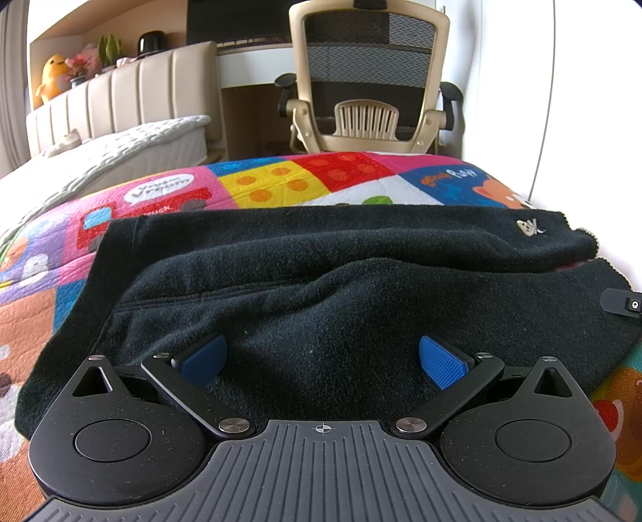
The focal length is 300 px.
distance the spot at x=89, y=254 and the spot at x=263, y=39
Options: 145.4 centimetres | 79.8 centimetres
145.4 centimetres

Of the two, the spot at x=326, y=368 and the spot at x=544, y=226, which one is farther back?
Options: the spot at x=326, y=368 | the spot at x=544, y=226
the spot at x=544, y=226

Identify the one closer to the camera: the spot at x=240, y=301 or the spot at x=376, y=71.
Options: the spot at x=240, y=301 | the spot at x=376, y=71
the spot at x=240, y=301

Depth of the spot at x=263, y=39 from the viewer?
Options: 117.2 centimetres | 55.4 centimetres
117.2 centimetres

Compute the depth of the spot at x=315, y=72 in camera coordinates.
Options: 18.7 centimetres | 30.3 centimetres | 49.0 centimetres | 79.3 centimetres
79.3 centimetres

